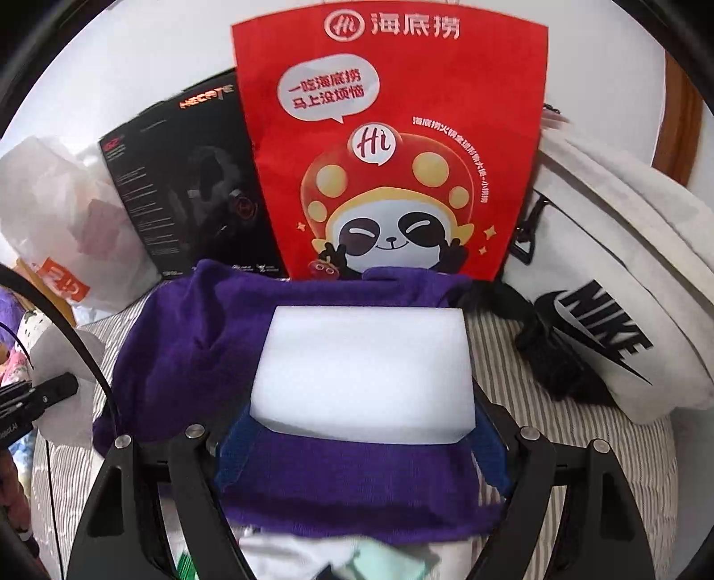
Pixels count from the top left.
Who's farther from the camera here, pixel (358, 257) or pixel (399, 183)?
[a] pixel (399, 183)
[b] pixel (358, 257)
[b] pixel (358, 257)
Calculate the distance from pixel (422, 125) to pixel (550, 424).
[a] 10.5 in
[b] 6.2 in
[a] 10.5 in
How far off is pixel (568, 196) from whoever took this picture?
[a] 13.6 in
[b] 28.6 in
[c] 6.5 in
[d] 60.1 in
[c] 6.5 in
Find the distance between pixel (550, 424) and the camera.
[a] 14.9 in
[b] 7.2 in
[b] 7.2 in
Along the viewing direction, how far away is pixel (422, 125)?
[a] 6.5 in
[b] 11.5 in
[a] 6.5 in
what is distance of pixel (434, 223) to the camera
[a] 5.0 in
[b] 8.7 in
[b] 8.7 in
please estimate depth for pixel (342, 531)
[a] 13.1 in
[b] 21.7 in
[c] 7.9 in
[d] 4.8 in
[d] 4.8 in
